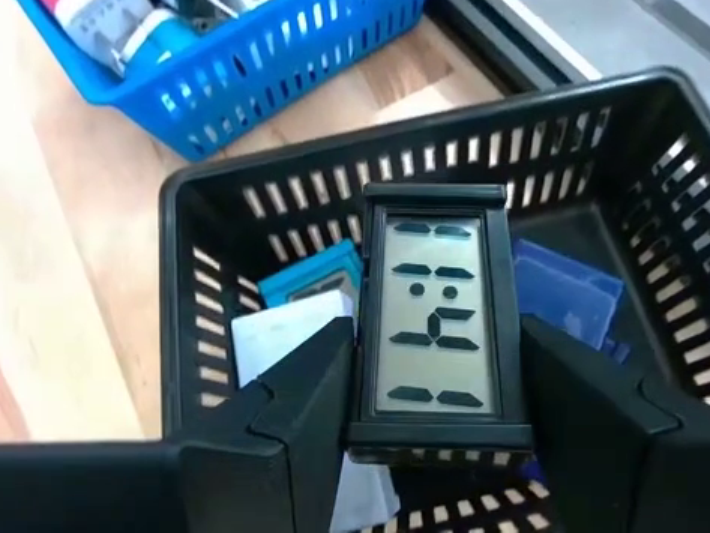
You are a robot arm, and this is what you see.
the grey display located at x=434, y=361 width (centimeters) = 2.2
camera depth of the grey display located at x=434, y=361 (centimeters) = 9.6
